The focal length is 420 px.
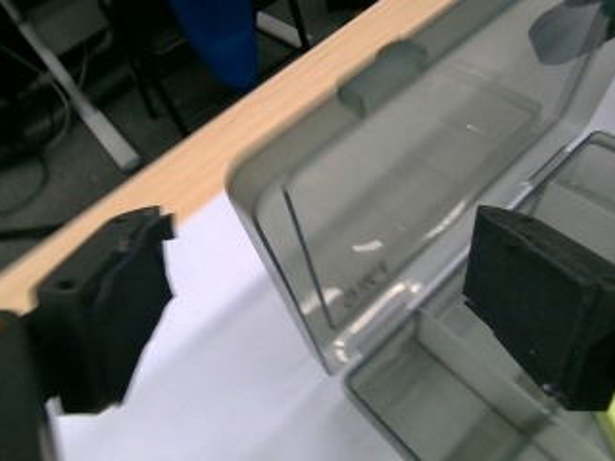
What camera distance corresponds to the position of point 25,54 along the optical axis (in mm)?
1399

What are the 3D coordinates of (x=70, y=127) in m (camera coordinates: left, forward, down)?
(0.898, 1.534, -0.389)

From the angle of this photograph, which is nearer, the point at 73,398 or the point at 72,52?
the point at 73,398

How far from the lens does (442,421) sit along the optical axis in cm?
20.4

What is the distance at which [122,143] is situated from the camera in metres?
1.395

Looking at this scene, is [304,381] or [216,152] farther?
[216,152]

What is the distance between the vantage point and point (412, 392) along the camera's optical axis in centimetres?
21.4

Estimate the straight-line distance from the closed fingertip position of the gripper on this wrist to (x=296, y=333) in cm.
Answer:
14.4

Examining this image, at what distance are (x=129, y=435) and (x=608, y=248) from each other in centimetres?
27.3

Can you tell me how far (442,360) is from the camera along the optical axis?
0.213 meters

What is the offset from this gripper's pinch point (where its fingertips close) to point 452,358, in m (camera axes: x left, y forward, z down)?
(-0.063, 0.088, 0.059)

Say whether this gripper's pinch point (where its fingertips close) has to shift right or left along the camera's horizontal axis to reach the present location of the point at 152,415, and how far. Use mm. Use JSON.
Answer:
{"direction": "left", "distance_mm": 92}

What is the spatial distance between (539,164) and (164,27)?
973 mm

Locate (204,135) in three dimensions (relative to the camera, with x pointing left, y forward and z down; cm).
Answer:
(9.7, 39.0, -9.0)

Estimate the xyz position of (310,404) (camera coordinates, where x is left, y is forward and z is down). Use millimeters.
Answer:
(-1, 220, 92)

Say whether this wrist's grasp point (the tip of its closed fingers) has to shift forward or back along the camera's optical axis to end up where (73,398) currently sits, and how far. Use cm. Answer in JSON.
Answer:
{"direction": "back", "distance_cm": 4.4}

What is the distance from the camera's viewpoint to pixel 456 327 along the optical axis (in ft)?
0.748

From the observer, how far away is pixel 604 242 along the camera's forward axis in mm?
216

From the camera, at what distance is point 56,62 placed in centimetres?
132.5

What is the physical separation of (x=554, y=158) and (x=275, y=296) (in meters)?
0.176

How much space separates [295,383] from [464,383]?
87mm

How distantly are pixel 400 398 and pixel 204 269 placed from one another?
5.79 inches

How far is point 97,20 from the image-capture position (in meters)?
1.351

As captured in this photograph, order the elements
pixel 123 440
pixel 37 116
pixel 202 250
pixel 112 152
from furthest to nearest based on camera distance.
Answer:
pixel 37 116
pixel 112 152
pixel 202 250
pixel 123 440

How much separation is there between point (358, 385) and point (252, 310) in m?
0.096

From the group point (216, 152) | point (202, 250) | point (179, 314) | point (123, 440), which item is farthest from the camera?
point (216, 152)

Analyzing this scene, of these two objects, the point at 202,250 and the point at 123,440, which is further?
the point at 202,250
